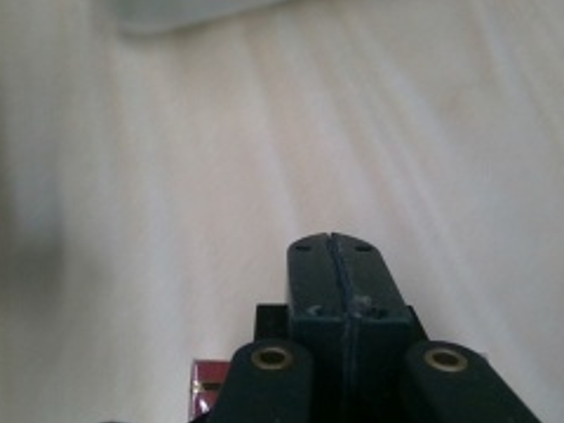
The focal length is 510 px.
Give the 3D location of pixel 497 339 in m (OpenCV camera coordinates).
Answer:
(0.052, 0.031, 0.123)

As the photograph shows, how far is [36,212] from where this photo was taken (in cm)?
14.7

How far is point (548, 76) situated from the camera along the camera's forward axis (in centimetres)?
15.7

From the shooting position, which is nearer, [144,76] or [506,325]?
[506,325]

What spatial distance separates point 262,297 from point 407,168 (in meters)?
0.055

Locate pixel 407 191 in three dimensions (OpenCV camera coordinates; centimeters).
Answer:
(3.5, -0.5, 14.3)

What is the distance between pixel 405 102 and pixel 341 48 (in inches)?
1.13

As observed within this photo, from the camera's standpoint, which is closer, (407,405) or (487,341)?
(407,405)

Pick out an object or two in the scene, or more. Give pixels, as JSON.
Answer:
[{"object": "box", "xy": [210, 386]}]

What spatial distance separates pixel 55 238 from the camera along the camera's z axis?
5.63 inches

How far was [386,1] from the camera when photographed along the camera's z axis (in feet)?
0.575

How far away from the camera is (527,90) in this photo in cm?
15.5

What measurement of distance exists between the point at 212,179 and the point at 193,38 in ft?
0.181

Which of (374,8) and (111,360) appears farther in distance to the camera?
(374,8)

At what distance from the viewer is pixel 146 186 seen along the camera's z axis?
149mm

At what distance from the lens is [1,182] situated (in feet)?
0.500

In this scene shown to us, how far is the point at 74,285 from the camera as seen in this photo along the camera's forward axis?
0.136 metres

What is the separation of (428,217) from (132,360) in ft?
0.283
